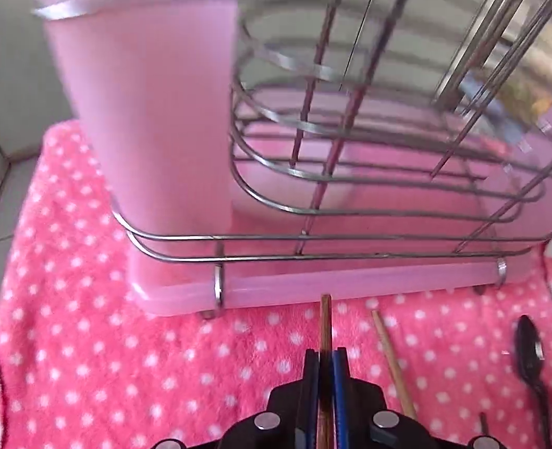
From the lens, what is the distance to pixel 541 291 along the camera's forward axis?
203 mm

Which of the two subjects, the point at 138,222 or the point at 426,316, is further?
the point at 426,316

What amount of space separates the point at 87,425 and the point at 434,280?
21.4 centimetres

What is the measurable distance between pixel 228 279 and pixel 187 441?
89 mm

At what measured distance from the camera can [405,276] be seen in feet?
0.53

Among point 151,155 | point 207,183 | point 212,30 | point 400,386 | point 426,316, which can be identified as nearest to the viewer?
point 212,30

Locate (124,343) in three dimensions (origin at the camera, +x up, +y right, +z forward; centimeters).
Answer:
(-6.2, -8.7, 15.7)

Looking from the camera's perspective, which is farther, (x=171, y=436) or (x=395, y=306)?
(x=395, y=306)

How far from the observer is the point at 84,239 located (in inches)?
7.31

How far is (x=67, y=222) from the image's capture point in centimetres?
18.9

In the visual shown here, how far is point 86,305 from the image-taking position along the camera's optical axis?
0.17 meters

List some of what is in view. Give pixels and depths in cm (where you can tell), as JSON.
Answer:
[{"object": "pink drip tray", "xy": [355, 284], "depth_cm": 15.9}, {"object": "pink dotted towel", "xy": [121, 341], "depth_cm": 15.7}, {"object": "black spoon", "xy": [532, 362], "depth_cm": 15.8}, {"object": "wire utensil rack", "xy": [355, 184]}, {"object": "tall pink cup", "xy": [147, 107], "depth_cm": 8.0}, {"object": "brown wooden chopstick", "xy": [324, 445]}]

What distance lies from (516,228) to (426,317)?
0.270 feet

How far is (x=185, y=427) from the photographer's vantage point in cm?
13.8

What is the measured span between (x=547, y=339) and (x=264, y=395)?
0.23m

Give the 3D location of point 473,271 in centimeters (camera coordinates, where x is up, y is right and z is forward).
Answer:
(-2.5, 11.9, 16.7)

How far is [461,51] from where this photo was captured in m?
0.85

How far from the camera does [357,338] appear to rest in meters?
0.17
